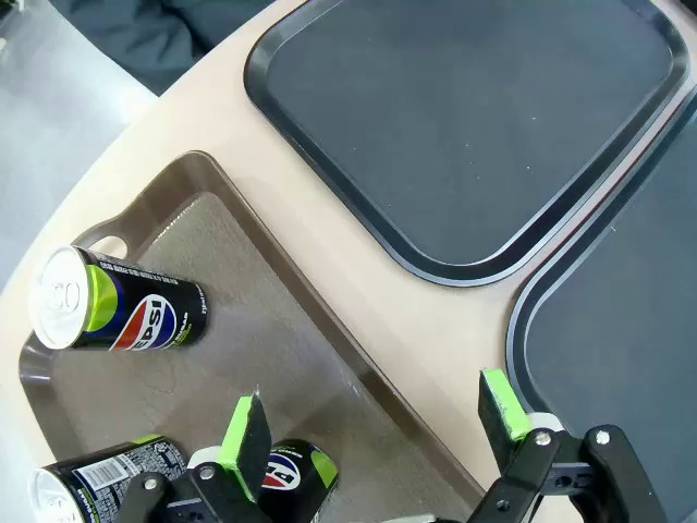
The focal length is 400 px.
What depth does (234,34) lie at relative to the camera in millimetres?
297

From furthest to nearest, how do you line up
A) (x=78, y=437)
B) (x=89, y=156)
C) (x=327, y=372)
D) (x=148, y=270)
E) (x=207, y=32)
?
1. (x=89, y=156)
2. (x=207, y=32)
3. (x=78, y=437)
4. (x=327, y=372)
5. (x=148, y=270)

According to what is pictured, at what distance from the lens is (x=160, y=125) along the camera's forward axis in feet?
0.969

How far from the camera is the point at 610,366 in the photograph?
0.693 feet

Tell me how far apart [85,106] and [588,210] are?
1.631 meters

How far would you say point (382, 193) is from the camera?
25.2cm

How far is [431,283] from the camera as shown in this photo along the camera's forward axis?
242 millimetres

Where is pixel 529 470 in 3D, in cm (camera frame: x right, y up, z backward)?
(4.2, -4.7, -7.6)

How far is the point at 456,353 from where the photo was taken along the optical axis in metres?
0.233

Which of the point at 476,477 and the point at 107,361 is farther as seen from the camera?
the point at 107,361

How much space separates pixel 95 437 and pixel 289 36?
374mm

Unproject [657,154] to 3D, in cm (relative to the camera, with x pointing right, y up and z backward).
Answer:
(23.0, 8.4, -22.2)

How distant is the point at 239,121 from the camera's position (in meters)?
0.282

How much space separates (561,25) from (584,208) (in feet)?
0.512

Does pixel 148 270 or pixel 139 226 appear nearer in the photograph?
pixel 148 270

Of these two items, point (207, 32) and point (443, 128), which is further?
point (207, 32)

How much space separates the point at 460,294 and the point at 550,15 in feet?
0.786

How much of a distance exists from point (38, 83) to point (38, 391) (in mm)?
1830

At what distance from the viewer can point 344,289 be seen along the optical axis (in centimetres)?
25.1

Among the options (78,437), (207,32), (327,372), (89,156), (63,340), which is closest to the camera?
(63,340)

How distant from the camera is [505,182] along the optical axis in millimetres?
239

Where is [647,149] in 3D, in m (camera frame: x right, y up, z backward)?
(0.221, 0.086, -0.223)

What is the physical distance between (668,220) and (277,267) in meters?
0.280
